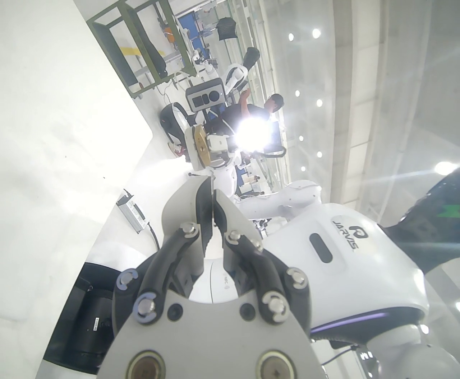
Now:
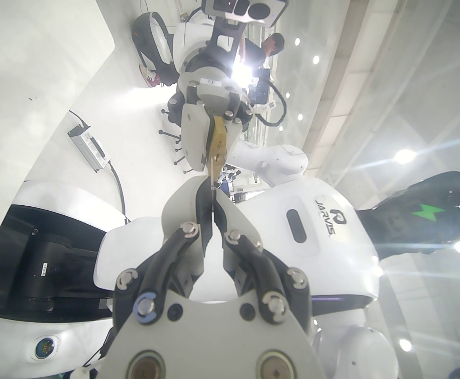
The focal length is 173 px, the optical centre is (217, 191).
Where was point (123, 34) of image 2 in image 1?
[154, 123]
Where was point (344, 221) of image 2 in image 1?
[365, 235]
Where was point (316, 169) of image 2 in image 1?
[354, 201]
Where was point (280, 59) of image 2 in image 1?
[285, 110]
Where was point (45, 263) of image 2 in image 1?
[97, 318]
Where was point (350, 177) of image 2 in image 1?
[394, 202]
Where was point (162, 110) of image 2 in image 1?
[190, 173]
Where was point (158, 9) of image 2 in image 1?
[178, 100]
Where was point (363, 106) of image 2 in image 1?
[380, 130]
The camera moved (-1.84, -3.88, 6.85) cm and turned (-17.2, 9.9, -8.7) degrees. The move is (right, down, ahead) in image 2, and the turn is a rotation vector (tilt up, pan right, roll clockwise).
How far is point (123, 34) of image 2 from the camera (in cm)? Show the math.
Same point in image 1: (154, 123)
Lens distortion: too large to triangulate
Depth ~ 168.6 cm
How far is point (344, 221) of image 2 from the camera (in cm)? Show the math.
Same point in image 1: (365, 235)
Lens distortion: too large to triangulate
Depth ~ 31.8 cm
